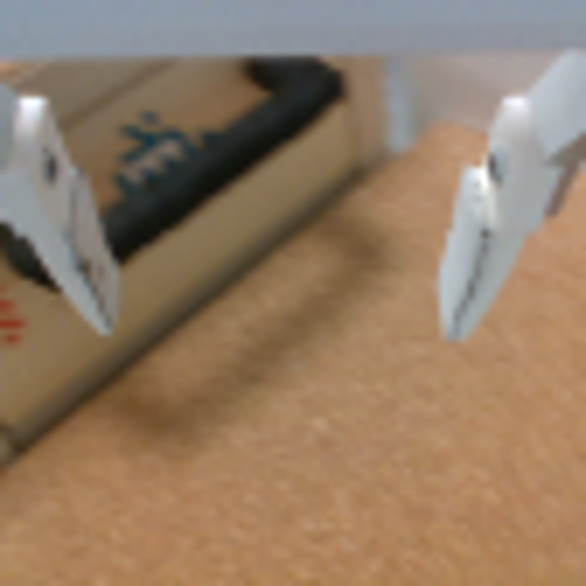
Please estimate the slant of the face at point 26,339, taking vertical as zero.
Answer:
about 2°
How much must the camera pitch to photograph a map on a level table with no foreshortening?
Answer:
about 43°
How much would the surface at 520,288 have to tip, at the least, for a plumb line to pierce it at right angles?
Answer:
about 0°
